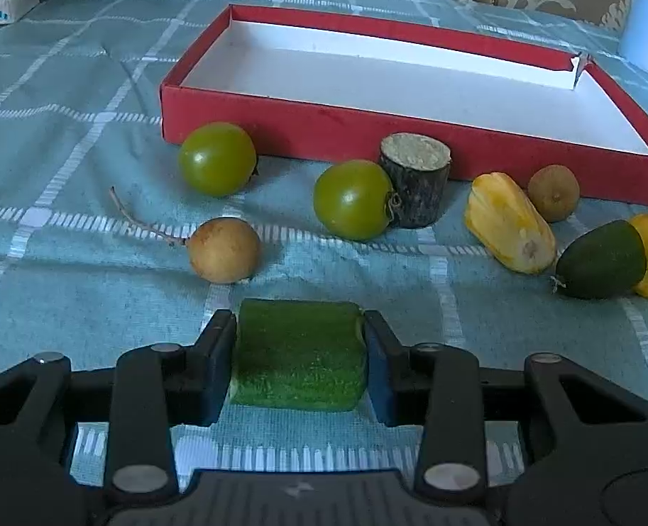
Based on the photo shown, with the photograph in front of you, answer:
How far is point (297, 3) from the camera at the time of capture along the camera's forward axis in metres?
0.540

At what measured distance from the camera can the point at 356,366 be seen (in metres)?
0.140

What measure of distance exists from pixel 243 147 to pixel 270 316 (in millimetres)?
113

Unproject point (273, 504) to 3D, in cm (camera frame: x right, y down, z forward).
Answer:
(-0.6, 2.9, 5.9)

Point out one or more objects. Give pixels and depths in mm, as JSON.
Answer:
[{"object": "cucumber chunk", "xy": [298, 354], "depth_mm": 141}, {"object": "wood stub", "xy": [415, 179], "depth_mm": 230}, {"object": "brown longan", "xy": [225, 250], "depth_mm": 192}, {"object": "red tray", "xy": [273, 131], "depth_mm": 268}, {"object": "dark green fruit", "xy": [602, 259], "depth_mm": 208}]

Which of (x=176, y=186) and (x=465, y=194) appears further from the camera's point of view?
(x=465, y=194)

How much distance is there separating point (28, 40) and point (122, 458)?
45.7 centimetres

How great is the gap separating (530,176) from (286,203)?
0.137 meters

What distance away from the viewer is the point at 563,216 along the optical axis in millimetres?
259

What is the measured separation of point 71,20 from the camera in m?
0.438

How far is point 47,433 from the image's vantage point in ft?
0.240

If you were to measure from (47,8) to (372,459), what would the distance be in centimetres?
55.3

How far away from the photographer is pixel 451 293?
21.4 centimetres

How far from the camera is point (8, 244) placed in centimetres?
19.8

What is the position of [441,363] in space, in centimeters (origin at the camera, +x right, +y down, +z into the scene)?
(2.2, 1.9, 9.9)

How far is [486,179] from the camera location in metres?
0.238

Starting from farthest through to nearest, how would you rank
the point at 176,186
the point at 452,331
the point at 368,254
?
the point at 176,186
the point at 368,254
the point at 452,331

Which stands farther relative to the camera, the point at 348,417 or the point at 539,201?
the point at 539,201
